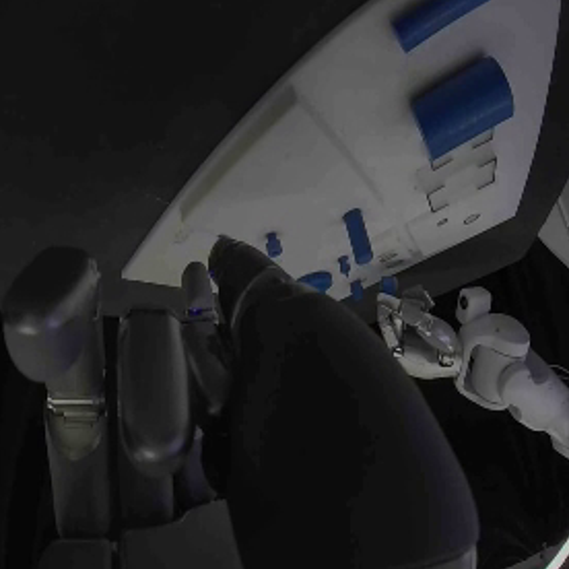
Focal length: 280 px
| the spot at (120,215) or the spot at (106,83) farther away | The spot at (120,215). |
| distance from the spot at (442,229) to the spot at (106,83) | 14.3 inches. |
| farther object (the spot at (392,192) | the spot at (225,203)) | The spot at (392,192). |
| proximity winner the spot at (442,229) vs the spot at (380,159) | The spot at (380,159). |
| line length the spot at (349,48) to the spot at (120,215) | 7.1 inches. |
